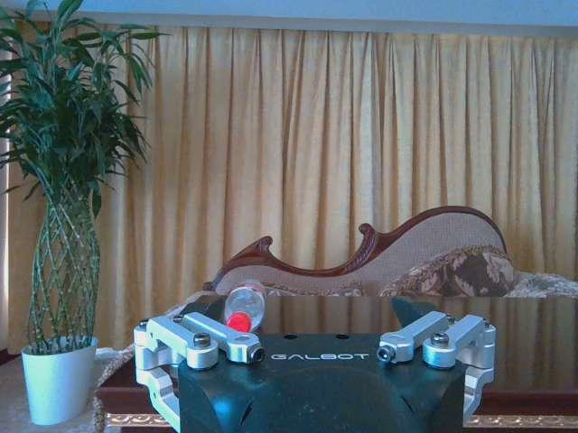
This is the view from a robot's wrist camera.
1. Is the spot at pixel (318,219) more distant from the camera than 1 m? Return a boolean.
true
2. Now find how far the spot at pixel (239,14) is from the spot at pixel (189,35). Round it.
approx. 0.5 m
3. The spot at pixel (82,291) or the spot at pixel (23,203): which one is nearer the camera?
the spot at pixel (82,291)
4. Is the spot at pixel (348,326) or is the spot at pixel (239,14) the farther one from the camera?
the spot at pixel (239,14)
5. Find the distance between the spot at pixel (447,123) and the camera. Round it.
approx. 2.6 m
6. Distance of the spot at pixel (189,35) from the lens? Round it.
approx. 2.5 m
